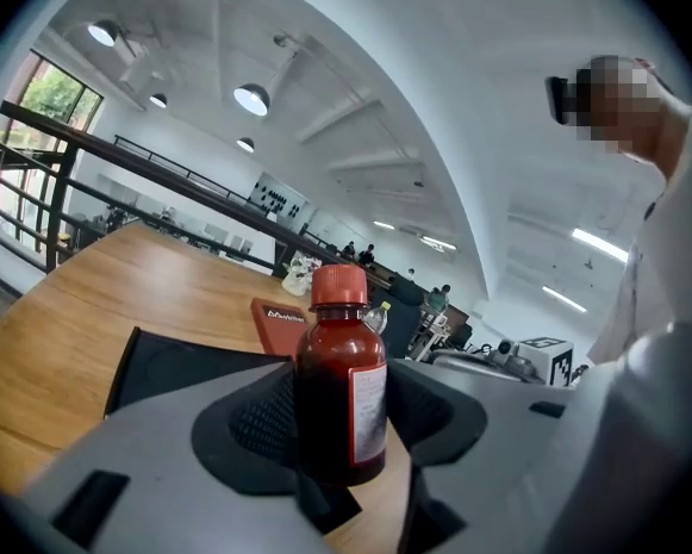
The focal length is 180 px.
Operator: Depth reading at the bottle at (341, 385)? Roughly is fine. Don't use digits.
Robot: eight centimetres
Operator: Work out how far the spot at (410, 419) is from the camera's viewpoint. Roughly is fine. Don't use digits.
Robot: eight centimetres
Operator: Looking at this photo, what's the depth of the spot at (484, 243)? Roughly is fine. Don't use digits.
Robot: two hundred fifty-three centimetres
Operator: How far away from the viewer does the spot at (311, 118) sit? Roughly is fine. Don't use digits.
Robot: three hundred fifty-eight centimetres
